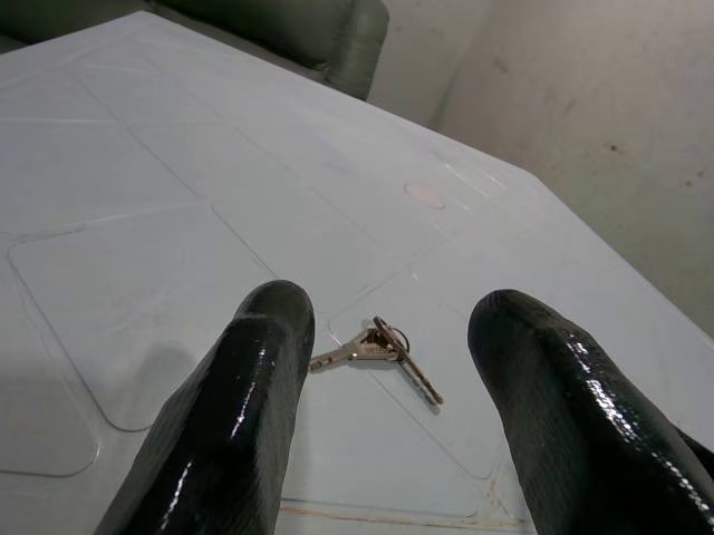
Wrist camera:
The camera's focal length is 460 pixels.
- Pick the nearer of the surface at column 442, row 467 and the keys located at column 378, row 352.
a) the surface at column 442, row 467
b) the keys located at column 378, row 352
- a)
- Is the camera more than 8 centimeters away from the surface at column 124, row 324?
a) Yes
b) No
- a)
